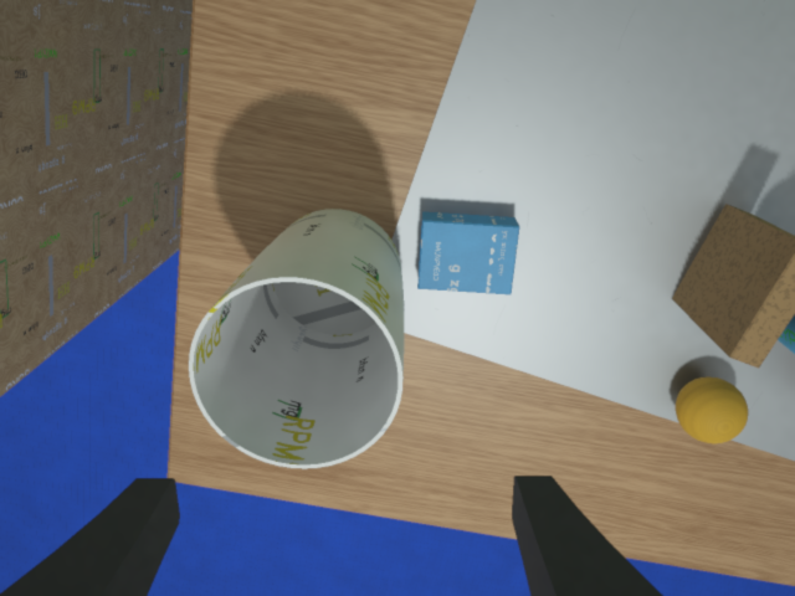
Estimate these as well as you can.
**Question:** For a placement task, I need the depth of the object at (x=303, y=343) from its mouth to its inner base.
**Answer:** 5.0 inches

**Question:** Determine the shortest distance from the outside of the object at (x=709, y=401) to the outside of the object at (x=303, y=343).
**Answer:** 7.1 inches

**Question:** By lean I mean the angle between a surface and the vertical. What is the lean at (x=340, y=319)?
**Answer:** 90°

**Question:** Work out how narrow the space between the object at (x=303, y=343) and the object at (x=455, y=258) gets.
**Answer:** 0.3 inches

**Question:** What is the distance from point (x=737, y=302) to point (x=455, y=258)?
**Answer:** 5.7 inches

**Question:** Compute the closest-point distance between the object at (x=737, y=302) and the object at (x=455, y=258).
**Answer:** 3.9 inches

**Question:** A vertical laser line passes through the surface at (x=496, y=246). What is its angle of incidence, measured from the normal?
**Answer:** 0°

